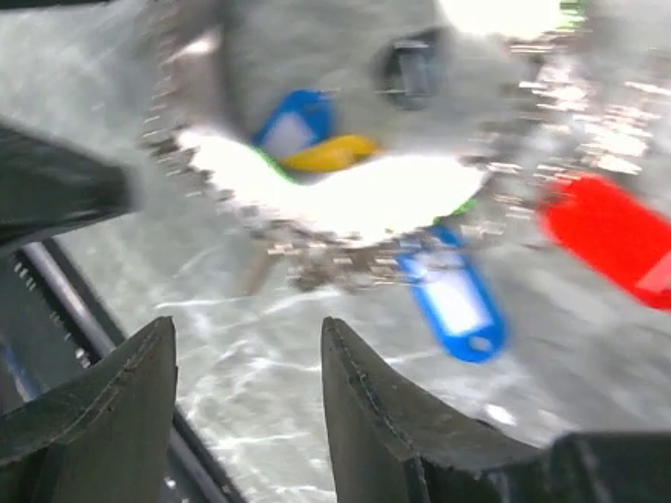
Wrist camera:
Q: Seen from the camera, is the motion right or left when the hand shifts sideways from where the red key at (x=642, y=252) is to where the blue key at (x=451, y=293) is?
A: Left.
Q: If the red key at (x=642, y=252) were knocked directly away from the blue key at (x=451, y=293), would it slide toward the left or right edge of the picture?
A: Right.
